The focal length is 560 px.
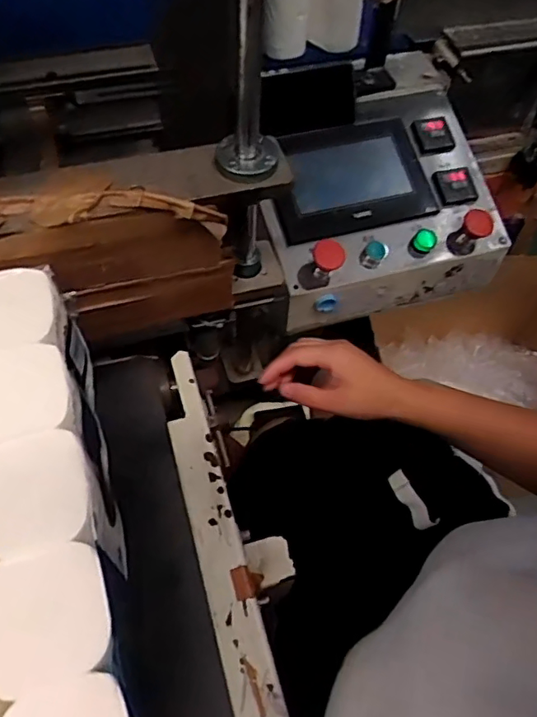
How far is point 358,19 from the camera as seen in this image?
81.3cm

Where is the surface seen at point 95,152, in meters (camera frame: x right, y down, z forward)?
(-0.206, -0.245, 0.668)

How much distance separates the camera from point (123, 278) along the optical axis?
19.69 inches

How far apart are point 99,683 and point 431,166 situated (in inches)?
27.96

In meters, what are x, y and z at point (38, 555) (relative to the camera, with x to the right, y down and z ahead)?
(-0.135, 0.116, 0.330)

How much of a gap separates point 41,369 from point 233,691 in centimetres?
26.7

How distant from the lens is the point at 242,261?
1.890ft

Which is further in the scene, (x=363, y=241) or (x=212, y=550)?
(x=363, y=241)

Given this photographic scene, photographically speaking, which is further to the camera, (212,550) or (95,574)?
(212,550)

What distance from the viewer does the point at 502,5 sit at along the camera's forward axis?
0.89 metres

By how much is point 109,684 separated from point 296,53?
0.85 meters

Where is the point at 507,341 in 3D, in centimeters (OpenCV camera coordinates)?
(59.1, -4.2, 138.7)

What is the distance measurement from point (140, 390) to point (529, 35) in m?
0.89

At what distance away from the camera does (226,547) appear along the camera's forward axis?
46.2cm

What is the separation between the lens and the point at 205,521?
0.47 meters

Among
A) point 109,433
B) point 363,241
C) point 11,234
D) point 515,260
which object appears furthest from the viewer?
point 515,260

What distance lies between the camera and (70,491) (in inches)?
13.85

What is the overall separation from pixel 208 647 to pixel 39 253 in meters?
0.33

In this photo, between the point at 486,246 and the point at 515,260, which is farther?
the point at 515,260

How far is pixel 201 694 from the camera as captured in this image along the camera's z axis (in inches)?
15.59

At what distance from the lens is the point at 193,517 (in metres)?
0.47

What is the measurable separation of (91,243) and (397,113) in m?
0.54

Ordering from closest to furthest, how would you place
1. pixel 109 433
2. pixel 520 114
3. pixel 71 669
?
pixel 71 669, pixel 109 433, pixel 520 114
